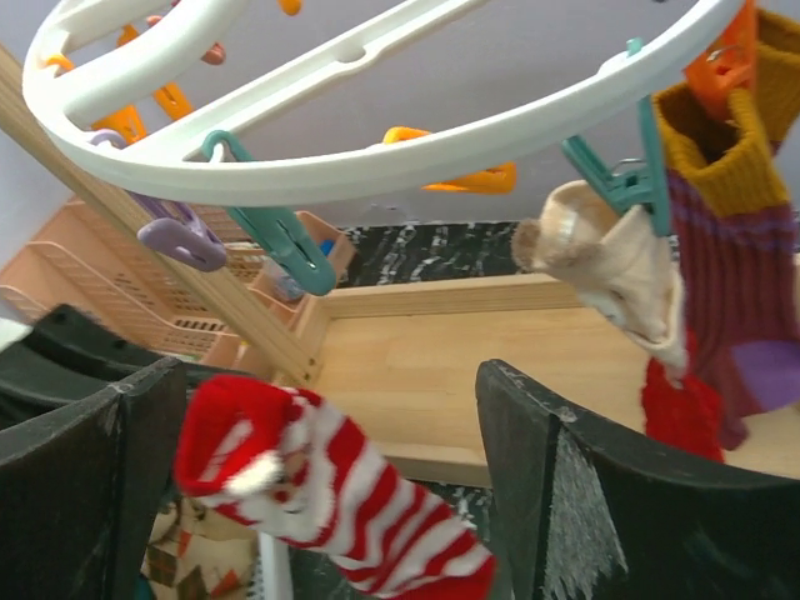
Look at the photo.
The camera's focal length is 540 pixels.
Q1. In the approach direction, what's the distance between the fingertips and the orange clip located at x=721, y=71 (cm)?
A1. 11.6

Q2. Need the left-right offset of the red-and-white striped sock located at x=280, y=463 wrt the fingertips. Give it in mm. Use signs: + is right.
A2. -20

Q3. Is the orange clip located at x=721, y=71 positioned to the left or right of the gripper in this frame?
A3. right

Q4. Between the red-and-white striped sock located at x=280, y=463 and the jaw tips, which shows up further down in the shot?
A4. the red-and-white striped sock located at x=280, y=463

